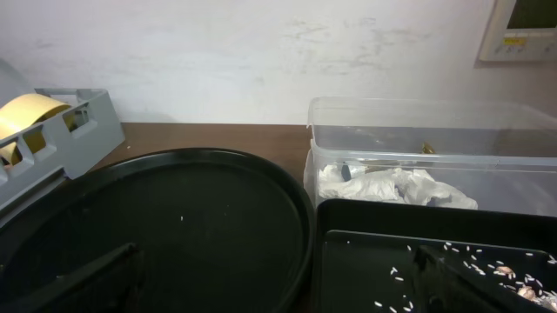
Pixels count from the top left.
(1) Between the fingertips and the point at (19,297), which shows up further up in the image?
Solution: the fingertips
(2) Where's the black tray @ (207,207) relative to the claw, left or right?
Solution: left
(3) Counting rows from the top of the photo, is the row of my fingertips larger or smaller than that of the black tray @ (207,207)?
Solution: larger
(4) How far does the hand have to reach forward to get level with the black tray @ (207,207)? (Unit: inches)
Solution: 9.4 in
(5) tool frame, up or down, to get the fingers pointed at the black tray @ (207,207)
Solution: down
